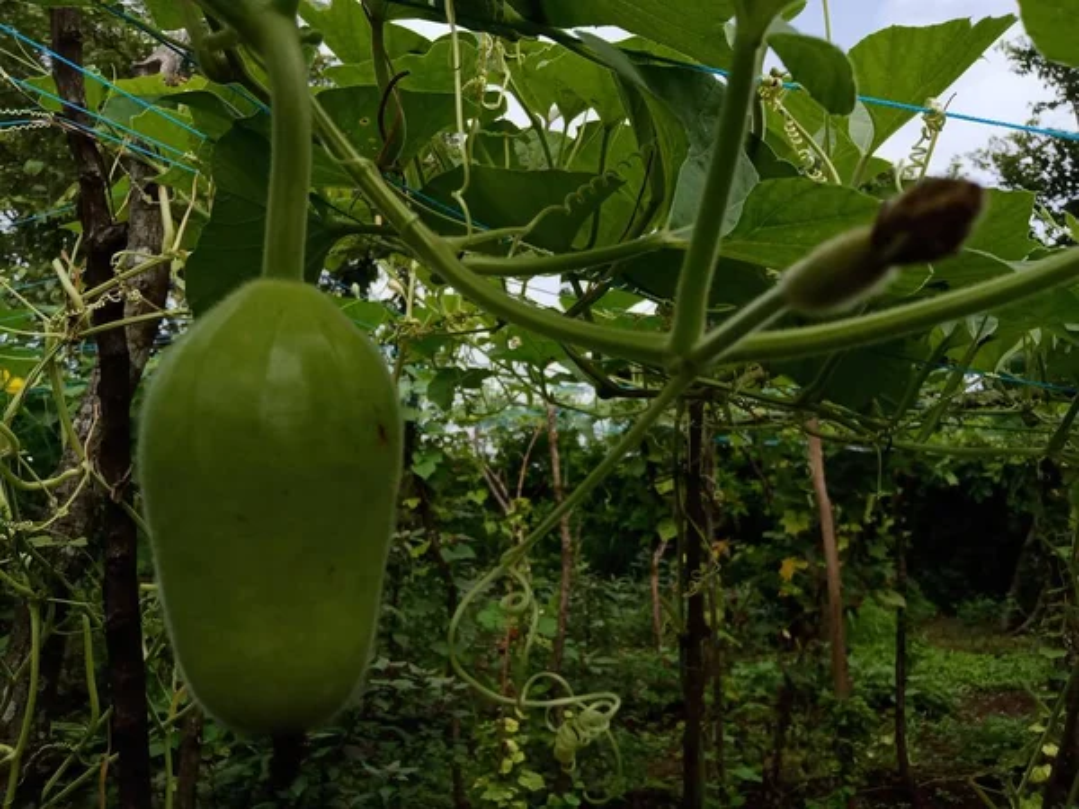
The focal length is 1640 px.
How far is the green gourd seen at (x=272, y=506) from the gourd stem seen at (x=714, y=198)? Measure in centimeters. Return JSON. Answer: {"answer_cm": 22.4}
What depth would a depth sensor at the camera report for the thick green stem seen at (x=472, y=281)? Measure in centimeters. Return JSON. Answer: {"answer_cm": 74.7}
Need depth of the green gourd from the camera. Measure in centimeters. Return JSON. Answer: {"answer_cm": 65.9}
Is it the case that the surface at (x=677, y=94) lies farther from the camera than the surface at (x=308, y=676)? Return JSON. Answer: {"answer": true}
Give me the depth of the gourd stem seen at (x=714, y=198). Measure in centimeters. Return JSON. Answer: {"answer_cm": 69.2}
At what distance from the camera does the surface at (x=351, y=622) appear? Measure in centimeters. Return JSON. Answer: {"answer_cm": 67.9}
Tell me how far into the scene the surface at (x=276, y=277) sits, measured from the camera. Measure in centimeters. Return JSON. Answer: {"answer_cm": 69.6}
